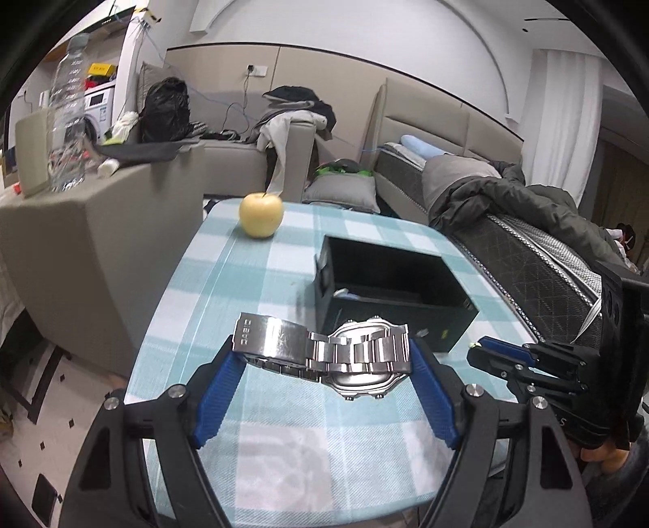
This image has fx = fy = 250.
Q1. Is the yellow apple more than 100 mm in width?
(a) Yes
(b) No
A1. b

Q2. Going by the photo, to move the silver metal watch to where the yellow apple is, would you go right or left?
(a) left
(b) right
A2. a

Q3. Which vertical direction in the frame gets the silver metal watch over to the yellow apple?
(a) up
(b) down
A3. a

Q4. Which horizontal direction does the black box at pixel <402, 286> take toward the yellow apple in this image, right or left?
(a) right
(b) left
A4. b

